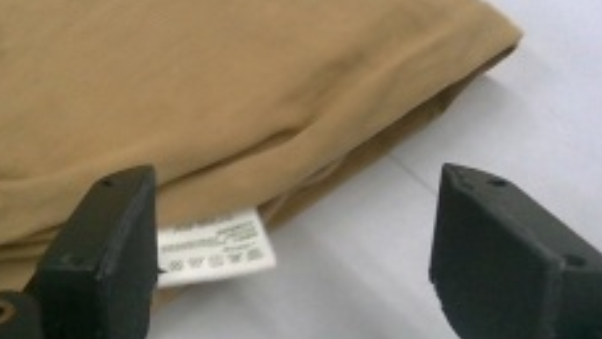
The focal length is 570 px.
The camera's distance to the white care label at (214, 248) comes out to 10.8 cm.
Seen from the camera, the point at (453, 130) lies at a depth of 16.3 cm.
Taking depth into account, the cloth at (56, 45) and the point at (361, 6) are 8.0 cm apart.
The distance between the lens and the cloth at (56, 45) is 14.4 cm.
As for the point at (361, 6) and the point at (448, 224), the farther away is the point at (361, 6).
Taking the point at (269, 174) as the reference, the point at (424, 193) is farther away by 2.3 cm.
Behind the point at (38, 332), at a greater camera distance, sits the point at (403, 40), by 9.1 cm.
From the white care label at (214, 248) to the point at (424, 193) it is 6.7 cm.
